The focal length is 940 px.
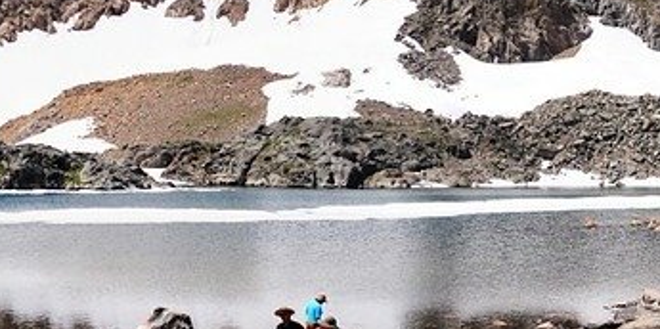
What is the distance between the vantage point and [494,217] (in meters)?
79.0

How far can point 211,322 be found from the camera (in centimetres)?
3038

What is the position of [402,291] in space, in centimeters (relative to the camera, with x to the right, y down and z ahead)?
(288, 498, 3668)

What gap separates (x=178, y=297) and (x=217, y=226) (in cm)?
3568

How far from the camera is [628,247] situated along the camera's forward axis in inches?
2100

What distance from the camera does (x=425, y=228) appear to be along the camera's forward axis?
67.8 meters

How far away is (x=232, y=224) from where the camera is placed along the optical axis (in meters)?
73.0

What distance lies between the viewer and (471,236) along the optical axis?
61.1 m

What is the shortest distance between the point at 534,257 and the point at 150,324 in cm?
2755

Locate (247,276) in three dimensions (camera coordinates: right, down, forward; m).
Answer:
(-3.57, 4.94, 41.95)

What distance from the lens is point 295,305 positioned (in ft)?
110

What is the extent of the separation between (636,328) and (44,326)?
1815 cm

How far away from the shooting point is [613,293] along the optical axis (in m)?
35.8

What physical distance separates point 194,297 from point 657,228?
4132 centimetres

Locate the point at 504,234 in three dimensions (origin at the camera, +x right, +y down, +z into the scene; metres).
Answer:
(11.73, 4.69, 62.44)

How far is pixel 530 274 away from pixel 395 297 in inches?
369

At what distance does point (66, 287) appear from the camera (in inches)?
1522
